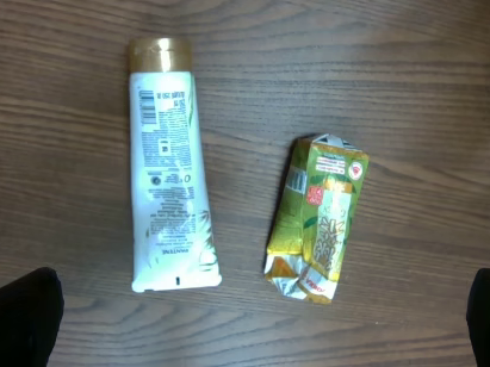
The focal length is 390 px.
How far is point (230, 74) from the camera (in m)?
0.337
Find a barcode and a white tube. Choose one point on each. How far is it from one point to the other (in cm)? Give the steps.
Barcode: pixel (297, 175), depth ≈ 32.6 cm
White tube: pixel (175, 254), depth ≈ 32.4 cm
Difference in the image plane ≈ 12.1 cm
Depth difference = 32.6 − 32.4 = 0.2 cm
Total distance = √(difference in the image plane² + depth difference²) = √(12.1² + 0.2²) = 12.1 cm
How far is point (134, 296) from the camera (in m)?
0.344
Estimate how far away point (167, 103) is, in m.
0.291
